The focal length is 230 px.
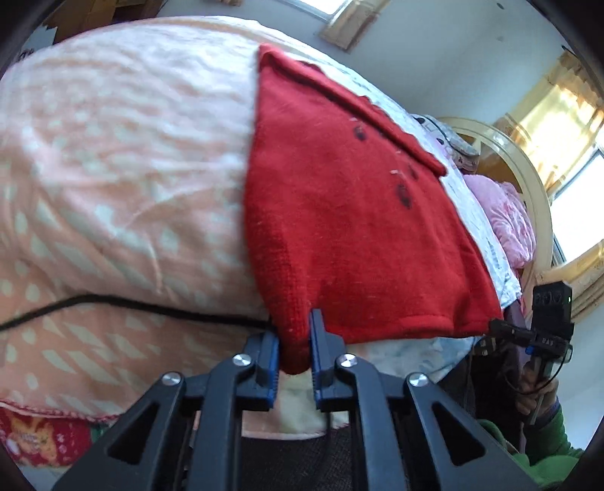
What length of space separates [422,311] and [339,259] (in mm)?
99

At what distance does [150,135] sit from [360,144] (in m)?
0.195

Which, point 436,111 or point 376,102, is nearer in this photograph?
point 376,102

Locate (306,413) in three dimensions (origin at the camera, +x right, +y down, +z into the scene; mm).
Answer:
(7, 101, 124)

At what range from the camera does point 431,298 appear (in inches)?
7.17

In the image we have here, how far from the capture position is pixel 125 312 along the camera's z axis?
77 mm

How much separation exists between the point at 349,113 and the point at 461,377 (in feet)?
1.295

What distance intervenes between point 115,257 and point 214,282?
0.045 m

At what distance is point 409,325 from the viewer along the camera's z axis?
0.156m

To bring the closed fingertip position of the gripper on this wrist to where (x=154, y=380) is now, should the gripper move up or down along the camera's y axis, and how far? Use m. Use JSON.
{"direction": "down", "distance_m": 0.021}

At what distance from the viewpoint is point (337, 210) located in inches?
5.89

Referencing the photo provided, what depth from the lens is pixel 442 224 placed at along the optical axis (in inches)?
10.10

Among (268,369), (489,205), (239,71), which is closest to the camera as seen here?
(268,369)

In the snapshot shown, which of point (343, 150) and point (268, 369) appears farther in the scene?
point (343, 150)

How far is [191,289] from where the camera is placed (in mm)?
91

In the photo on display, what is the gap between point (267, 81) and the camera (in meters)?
0.179

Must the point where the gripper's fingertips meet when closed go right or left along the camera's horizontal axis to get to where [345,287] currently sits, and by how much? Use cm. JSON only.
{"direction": "right", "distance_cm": 3.0}

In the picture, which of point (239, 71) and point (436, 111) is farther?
point (436, 111)

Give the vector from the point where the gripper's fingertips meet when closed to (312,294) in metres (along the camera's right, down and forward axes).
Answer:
(0.009, -0.015, -0.010)

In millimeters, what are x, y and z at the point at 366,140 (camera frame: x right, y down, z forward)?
(81, -132, 229)

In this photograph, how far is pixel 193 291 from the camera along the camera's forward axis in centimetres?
9.1

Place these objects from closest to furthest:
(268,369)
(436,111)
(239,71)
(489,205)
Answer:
(268,369), (239,71), (489,205), (436,111)

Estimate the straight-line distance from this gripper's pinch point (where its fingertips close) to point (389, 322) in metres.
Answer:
0.070

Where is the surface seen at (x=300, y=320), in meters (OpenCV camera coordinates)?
(0.002, 0.029, 0.101)

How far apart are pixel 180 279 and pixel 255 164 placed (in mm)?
77

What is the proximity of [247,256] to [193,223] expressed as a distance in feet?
0.096

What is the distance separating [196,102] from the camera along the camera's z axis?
4.66 inches
